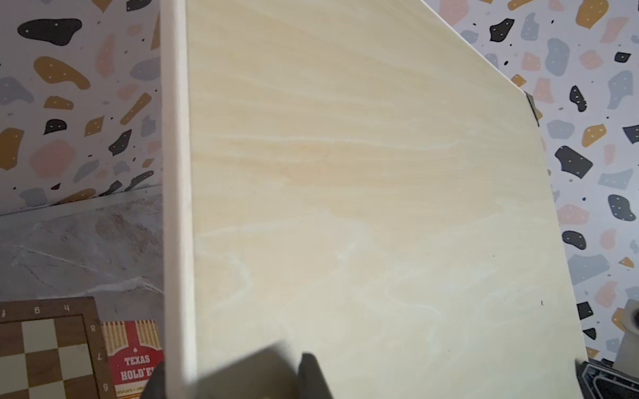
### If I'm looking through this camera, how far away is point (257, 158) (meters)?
0.093

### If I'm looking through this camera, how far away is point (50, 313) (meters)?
0.268

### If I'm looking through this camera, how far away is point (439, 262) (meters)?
0.166

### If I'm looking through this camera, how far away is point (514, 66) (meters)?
0.720

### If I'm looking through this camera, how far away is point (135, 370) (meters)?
0.312

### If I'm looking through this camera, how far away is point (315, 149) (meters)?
0.112

